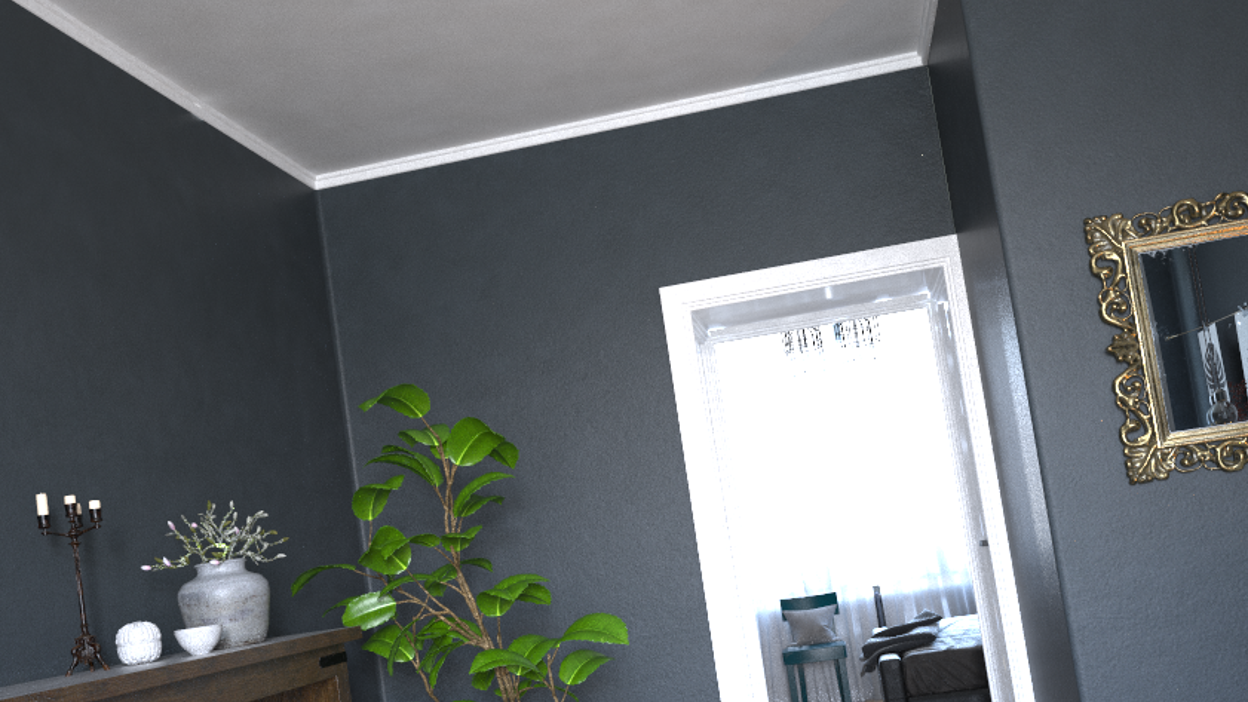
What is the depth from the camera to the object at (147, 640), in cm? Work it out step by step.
Edges: (115, 642), (219, 642)
Physical size across the line of sight: about 25.5 cm
Size in pixels = 219 - 115 = 104 px
Focal length: about 1320 px
Distance from the camera = focal length * physical size / size in pixels = 1320 * 25.5 / 104 = 323.7 cm
